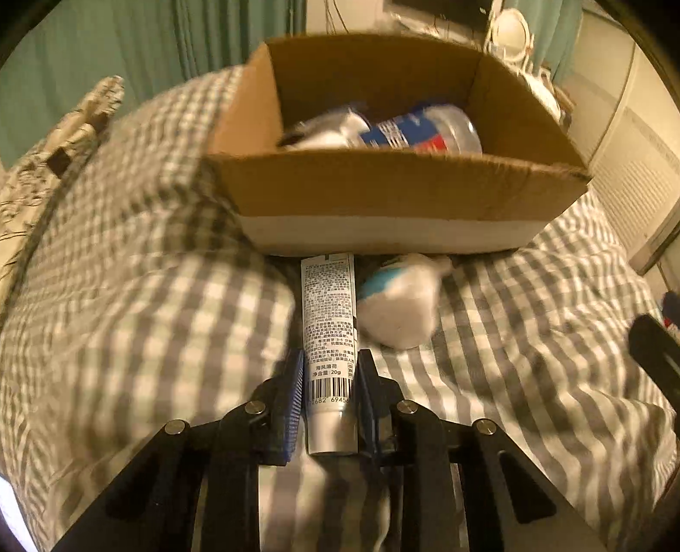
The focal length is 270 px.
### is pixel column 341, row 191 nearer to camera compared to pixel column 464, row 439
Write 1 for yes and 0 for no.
0

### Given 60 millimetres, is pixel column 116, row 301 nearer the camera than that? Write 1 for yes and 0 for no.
0

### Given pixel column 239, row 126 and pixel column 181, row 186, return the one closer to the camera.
The closer one is pixel column 239, row 126.

